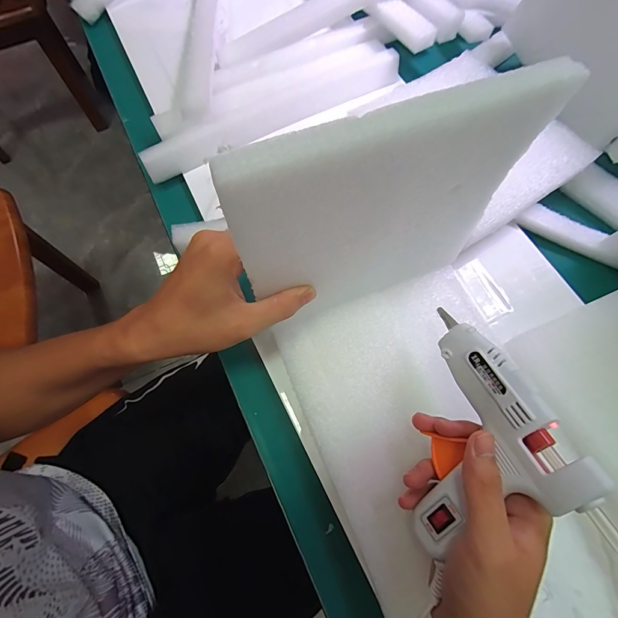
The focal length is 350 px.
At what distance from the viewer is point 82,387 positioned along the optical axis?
29.0 cm

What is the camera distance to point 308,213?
0.615 ft

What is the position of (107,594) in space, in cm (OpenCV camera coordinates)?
(-19.0, 27.0, 33.6)

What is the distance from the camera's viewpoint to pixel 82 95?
1444mm

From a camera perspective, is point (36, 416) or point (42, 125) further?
point (42, 125)

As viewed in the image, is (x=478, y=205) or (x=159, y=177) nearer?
(x=478, y=205)

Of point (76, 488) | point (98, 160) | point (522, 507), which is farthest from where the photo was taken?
point (98, 160)

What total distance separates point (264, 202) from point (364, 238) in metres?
0.091

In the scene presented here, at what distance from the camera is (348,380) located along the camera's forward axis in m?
0.288

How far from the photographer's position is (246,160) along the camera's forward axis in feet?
0.471

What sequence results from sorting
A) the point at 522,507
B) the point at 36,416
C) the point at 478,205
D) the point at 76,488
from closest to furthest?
the point at 522,507, the point at 478,205, the point at 36,416, the point at 76,488

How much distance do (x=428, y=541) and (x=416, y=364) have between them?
0.124 metres

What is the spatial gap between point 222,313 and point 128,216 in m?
1.258

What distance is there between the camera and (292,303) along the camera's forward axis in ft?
0.842

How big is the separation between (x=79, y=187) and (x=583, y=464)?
5.427ft

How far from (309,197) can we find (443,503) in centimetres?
19.8

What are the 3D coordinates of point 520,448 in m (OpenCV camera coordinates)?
(0.119, 0.078, 0.200)

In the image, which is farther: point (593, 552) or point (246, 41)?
point (246, 41)

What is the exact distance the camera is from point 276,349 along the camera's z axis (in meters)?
0.318

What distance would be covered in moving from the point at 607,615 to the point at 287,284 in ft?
1.076

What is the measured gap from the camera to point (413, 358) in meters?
0.296

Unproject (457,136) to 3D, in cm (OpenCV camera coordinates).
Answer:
(7.1, -8.3, 17.1)

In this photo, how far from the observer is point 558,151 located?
34.9cm
